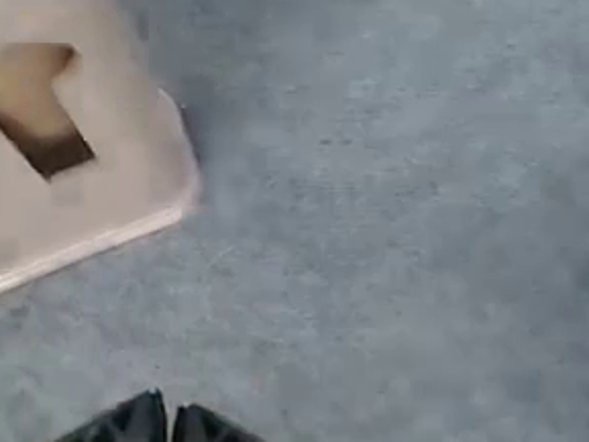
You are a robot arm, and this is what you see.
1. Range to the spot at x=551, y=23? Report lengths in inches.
about 15.3 in
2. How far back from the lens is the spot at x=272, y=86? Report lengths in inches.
about 15.7 in
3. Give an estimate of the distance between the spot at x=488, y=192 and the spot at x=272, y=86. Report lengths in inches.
about 4.1 in
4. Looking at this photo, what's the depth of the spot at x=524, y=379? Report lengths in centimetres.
about 32.8 cm
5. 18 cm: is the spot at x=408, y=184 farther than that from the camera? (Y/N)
Y
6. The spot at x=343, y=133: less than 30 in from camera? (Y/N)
Y
